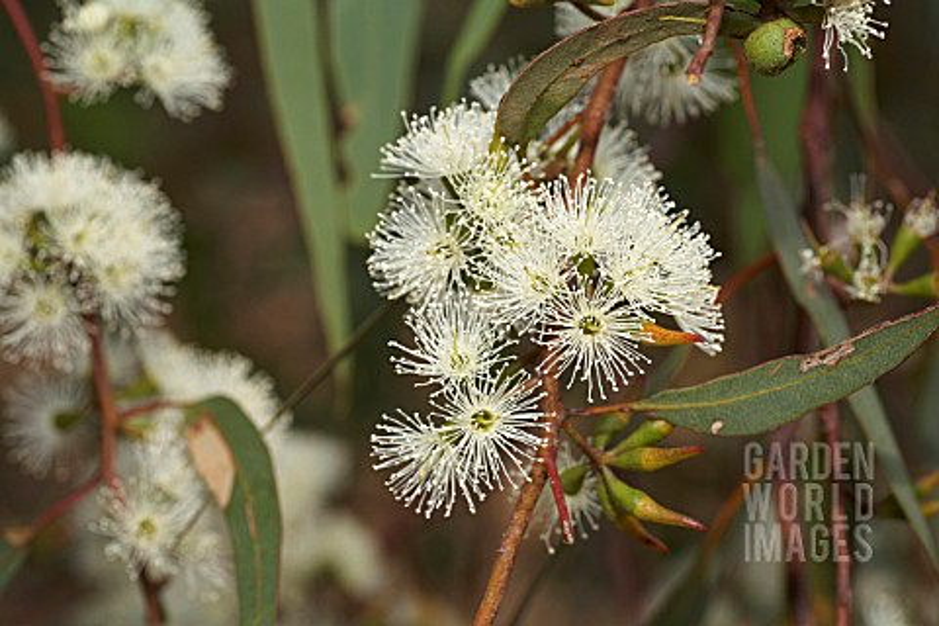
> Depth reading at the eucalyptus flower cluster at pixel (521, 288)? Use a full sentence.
The depth of the eucalyptus flower cluster at pixel (521, 288) is 28 cm.
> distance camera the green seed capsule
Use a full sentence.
From the lens, the green seed capsule is about 27 cm away.
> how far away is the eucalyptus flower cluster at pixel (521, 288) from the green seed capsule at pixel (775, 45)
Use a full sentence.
distance from the green seed capsule at pixel (775, 45) to the eucalyptus flower cluster at pixel (521, 288) is roughly 4 cm
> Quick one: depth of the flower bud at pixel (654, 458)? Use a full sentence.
The distance between the lens and the flower bud at pixel (654, 458) is 29 cm.
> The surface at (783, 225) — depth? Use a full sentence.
The camera sees the surface at (783, 225) at a depth of 37 cm.
